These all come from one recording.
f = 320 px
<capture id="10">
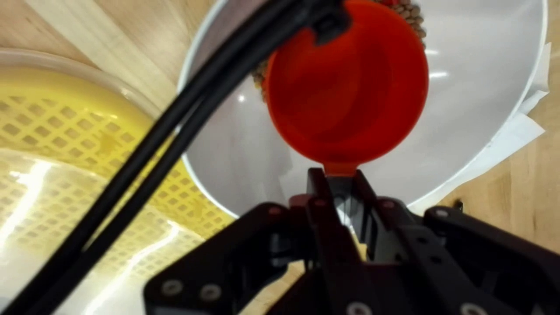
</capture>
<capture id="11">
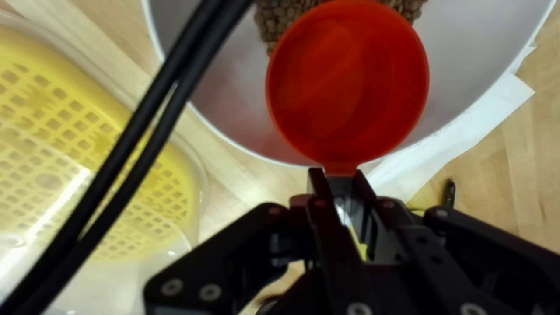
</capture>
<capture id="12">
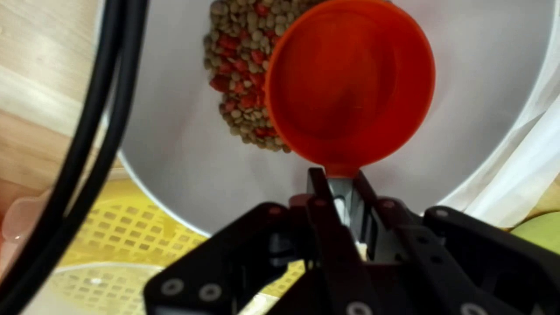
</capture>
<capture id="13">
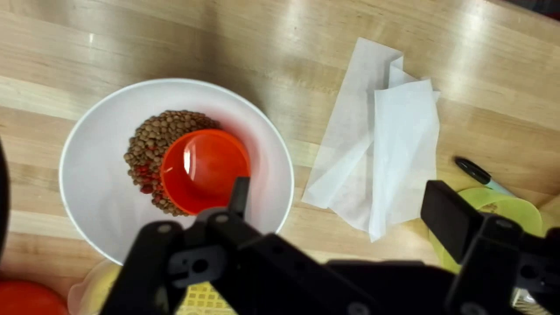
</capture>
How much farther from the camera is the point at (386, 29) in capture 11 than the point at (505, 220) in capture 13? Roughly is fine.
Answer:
4 centimetres
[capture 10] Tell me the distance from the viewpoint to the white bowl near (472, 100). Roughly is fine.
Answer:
roughly 19 centimetres
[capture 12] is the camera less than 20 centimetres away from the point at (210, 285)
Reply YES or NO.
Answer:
YES
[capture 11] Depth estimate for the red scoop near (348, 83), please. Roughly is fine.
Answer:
roughly 18 centimetres
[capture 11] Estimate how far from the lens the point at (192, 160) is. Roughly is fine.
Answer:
roughly 26 centimetres
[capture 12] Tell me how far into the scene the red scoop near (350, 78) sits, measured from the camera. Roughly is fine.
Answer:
roughly 18 centimetres
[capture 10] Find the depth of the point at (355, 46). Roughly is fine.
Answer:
roughly 17 centimetres
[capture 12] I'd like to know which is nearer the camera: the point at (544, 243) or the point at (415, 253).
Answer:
the point at (415, 253)
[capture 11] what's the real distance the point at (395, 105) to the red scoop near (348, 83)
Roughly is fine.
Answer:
roughly 3 centimetres
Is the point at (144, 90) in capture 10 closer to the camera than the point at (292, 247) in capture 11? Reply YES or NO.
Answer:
NO
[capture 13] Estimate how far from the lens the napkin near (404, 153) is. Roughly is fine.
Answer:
roughly 34 centimetres
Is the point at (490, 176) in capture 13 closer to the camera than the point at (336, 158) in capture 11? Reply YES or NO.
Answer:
NO
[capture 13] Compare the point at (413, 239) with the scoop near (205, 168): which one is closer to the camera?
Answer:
the scoop near (205, 168)
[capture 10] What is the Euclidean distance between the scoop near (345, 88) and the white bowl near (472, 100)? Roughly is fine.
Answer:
roughly 8 centimetres
